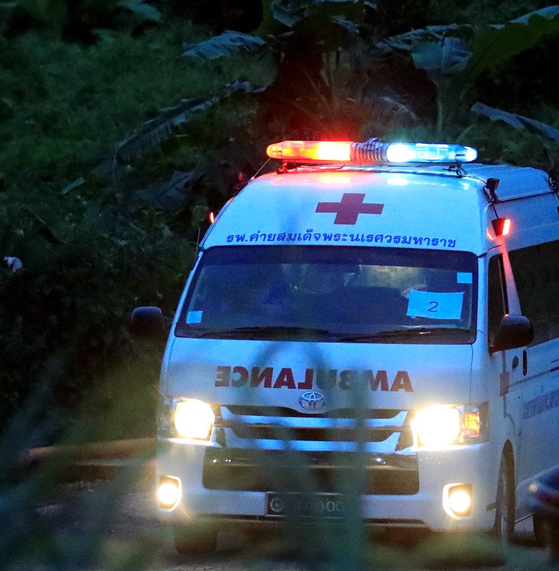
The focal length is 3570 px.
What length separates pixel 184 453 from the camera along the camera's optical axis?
792 inches

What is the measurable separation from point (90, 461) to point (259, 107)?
31.2 ft

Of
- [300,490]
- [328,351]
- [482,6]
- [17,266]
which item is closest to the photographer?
[300,490]

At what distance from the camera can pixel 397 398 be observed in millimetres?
19641

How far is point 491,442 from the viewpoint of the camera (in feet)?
66.0

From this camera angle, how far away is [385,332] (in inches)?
792

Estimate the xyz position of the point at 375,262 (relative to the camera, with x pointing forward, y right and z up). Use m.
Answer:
(20.92, 0.56, 0.13)

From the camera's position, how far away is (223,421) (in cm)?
2003

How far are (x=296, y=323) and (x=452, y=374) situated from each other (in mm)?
1236

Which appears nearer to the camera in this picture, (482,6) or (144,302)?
(144,302)

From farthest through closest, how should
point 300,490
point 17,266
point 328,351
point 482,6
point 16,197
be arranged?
point 482,6 → point 16,197 → point 17,266 → point 328,351 → point 300,490

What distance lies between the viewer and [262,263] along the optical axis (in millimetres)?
21212

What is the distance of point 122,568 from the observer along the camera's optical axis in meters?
4.40

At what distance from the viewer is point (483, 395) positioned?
19.9m

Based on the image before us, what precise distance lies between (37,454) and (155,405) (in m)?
5.30

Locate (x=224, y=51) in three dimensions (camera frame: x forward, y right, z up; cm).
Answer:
(3248, -50, 212)

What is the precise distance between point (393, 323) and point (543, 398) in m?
2.87

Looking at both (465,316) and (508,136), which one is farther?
(508,136)

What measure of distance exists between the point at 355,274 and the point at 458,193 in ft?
3.60

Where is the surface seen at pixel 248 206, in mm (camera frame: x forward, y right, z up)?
(21718, -187, 481)

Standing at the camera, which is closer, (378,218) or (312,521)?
(312,521)

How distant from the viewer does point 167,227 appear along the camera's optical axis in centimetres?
3460

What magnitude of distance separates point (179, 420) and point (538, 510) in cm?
1240
